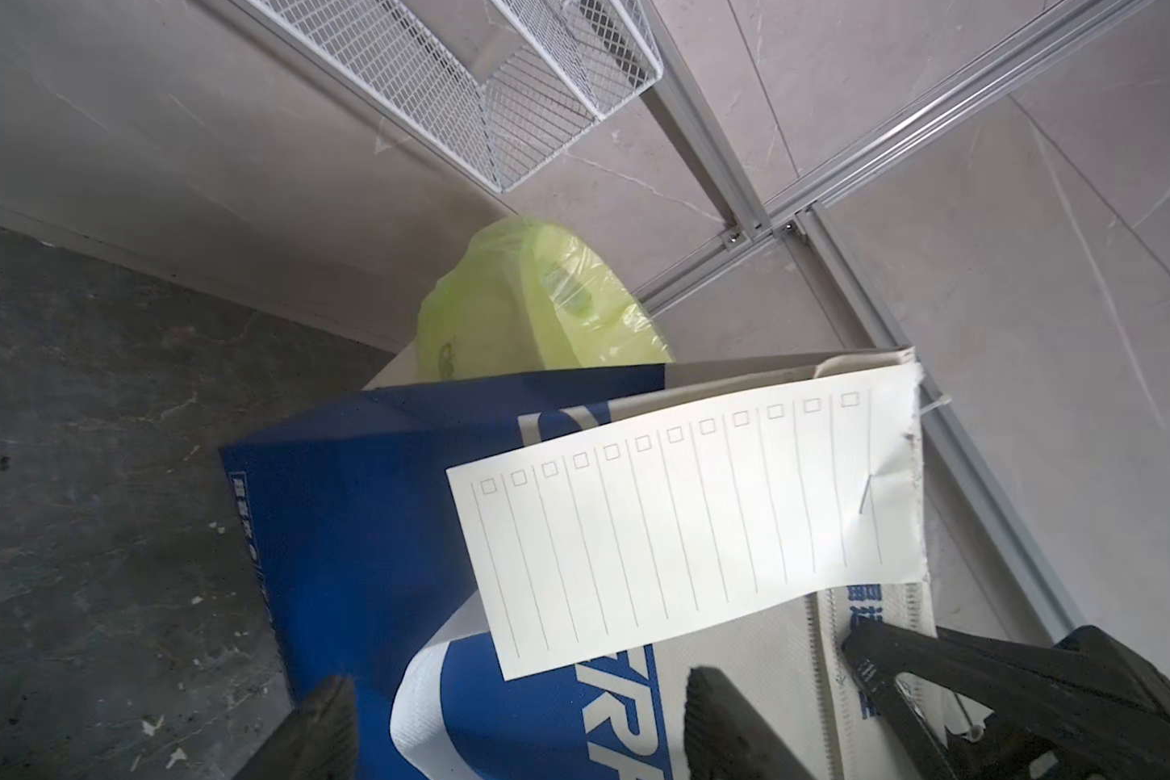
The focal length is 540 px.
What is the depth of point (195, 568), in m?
0.39
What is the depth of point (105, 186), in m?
0.43
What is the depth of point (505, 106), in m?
0.40
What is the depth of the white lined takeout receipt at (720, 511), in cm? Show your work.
True size ≈ 13.9 cm
Edges: (474, 571), (921, 463)
Size in the image = sqrt((921 - 474)^2 + (571 - 463)^2) = 460 px
Distance = focal length * true size / size in the image = 540 * 13.9 / 460 = 16.3 cm
